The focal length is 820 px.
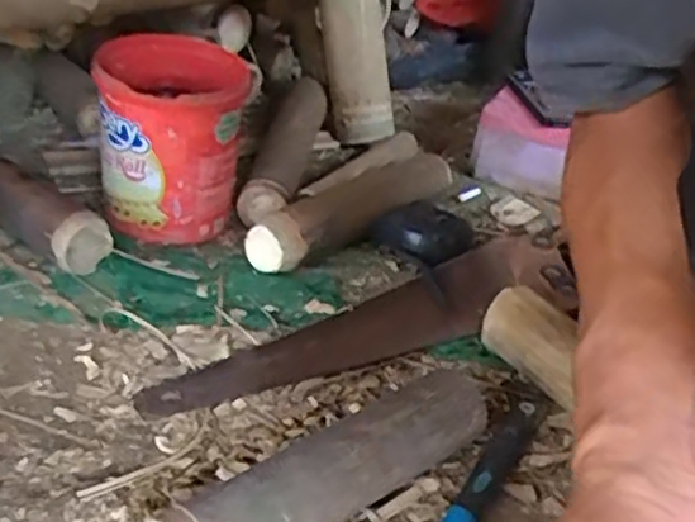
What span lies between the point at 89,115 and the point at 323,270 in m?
0.390

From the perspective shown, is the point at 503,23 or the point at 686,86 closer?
the point at 686,86

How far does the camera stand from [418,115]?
1.235 m

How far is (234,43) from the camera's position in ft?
3.580

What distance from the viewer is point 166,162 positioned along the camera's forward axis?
2.436 ft

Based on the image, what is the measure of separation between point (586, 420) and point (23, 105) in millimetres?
866

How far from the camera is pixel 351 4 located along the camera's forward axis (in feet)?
3.212

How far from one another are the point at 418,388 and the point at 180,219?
1.044 feet

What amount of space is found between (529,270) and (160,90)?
0.400 meters

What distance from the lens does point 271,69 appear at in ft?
3.928

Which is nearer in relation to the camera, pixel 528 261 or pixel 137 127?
pixel 137 127

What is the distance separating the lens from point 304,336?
0.690m

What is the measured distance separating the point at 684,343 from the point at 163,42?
62.5 cm

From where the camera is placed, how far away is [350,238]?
0.805 metres

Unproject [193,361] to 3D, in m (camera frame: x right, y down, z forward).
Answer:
(-0.124, 0.081, 0.645)

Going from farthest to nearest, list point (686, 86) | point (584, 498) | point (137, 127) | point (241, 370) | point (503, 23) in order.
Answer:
point (503, 23)
point (137, 127)
point (241, 370)
point (686, 86)
point (584, 498)

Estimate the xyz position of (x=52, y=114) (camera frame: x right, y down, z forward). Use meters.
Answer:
(-0.351, -0.173, 0.972)

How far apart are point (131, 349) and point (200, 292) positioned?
84mm

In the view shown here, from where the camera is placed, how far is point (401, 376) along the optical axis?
68.0 centimetres

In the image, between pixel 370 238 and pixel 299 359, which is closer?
pixel 299 359

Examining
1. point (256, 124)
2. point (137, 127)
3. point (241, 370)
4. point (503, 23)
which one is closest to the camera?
point (241, 370)

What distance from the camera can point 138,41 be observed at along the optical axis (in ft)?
2.571

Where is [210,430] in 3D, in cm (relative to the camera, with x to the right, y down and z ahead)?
(-10.1, 12.4, 58.8)
